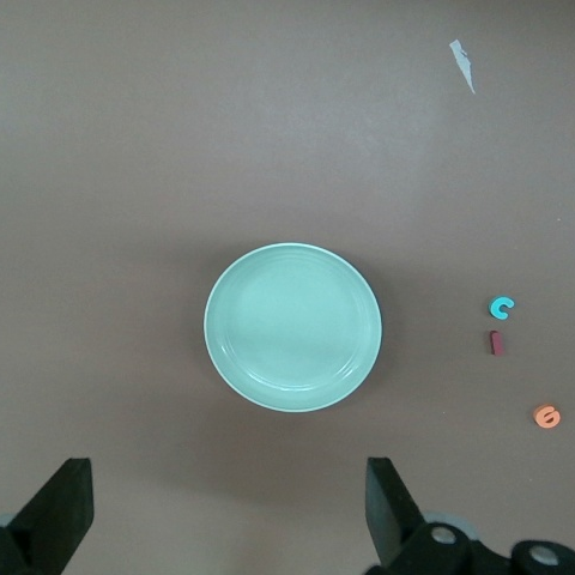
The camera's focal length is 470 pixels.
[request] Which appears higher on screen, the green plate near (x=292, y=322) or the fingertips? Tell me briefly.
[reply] The green plate near (x=292, y=322) is higher in the shot.
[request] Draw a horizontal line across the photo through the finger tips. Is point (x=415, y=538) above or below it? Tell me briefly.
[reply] In the photo, point (x=415, y=538) is below the finger tips.
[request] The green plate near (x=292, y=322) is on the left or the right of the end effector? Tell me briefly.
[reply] Easy: right.
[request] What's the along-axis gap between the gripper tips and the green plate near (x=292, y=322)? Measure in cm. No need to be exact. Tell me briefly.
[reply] Around 37 cm to go.
